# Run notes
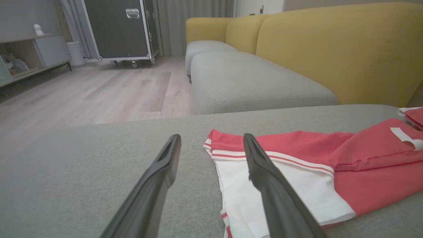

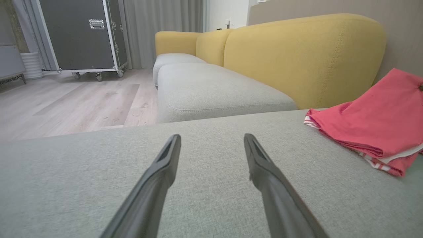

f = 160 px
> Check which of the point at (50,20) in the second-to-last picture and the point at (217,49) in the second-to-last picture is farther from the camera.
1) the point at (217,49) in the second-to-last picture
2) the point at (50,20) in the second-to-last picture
2)
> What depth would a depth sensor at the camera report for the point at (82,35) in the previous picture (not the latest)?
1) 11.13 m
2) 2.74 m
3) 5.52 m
2)
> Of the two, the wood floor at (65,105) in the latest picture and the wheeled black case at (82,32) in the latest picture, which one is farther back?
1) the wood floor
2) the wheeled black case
2)
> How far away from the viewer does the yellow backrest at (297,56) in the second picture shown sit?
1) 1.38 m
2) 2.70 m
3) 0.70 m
3)
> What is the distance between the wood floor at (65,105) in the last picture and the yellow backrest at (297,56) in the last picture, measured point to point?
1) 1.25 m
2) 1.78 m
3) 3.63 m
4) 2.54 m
2)
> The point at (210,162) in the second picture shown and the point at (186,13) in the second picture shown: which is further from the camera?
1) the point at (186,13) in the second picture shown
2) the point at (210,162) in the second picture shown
1)
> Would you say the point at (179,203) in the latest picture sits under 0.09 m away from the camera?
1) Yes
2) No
2)
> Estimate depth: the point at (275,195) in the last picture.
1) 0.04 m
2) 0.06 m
2)
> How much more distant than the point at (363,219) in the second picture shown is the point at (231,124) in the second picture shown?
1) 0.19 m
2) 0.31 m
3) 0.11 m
1)
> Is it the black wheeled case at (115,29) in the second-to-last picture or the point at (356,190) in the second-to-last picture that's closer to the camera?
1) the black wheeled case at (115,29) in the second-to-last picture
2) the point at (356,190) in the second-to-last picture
2)
